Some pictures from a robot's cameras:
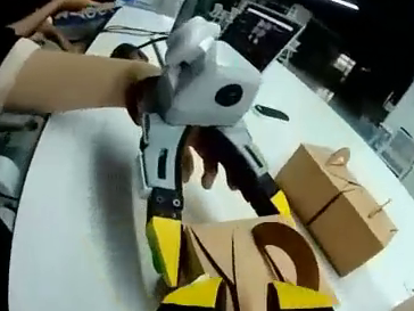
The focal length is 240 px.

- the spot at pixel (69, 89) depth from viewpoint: 24.3 centimetres
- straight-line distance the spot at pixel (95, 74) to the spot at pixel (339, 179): 34.8 centimetres
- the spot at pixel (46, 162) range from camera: 23.7 centimetres
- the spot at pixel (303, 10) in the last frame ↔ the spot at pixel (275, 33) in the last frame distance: 524.2 centimetres
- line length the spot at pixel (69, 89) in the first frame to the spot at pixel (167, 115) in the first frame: 15.1 centimetres
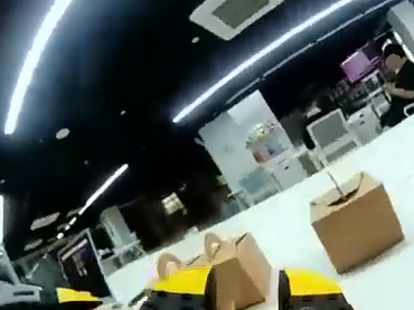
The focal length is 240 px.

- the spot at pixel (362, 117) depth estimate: 246.0 centimetres
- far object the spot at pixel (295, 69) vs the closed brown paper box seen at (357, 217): the spot at pixel (295, 69)
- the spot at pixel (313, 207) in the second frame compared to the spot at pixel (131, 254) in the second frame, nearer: the spot at pixel (313, 207) in the second frame
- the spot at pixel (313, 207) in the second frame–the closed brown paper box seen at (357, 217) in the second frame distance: 6.9 centimetres
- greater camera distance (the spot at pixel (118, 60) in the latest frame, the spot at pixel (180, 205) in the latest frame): the spot at pixel (180, 205) in the latest frame
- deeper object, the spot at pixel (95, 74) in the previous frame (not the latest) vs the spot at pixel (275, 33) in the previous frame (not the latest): the spot at pixel (275, 33) in the previous frame (not the latest)
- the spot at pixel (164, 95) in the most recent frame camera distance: 364.4 centimetres
